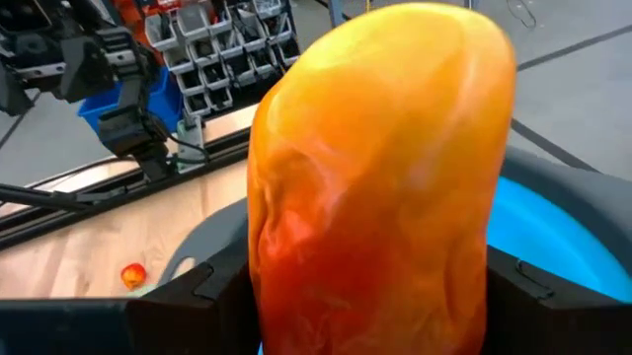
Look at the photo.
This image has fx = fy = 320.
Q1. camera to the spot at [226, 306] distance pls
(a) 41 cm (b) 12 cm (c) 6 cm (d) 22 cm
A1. (c)

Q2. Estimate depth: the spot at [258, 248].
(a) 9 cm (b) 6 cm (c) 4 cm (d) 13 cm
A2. (b)

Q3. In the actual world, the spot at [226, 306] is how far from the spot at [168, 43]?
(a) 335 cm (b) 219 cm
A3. (b)

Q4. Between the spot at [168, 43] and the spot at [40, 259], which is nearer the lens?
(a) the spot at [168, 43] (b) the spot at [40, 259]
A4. (b)

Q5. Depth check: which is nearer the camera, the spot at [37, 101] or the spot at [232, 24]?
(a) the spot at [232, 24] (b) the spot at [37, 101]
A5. (a)

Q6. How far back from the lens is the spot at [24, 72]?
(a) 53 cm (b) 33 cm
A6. (b)

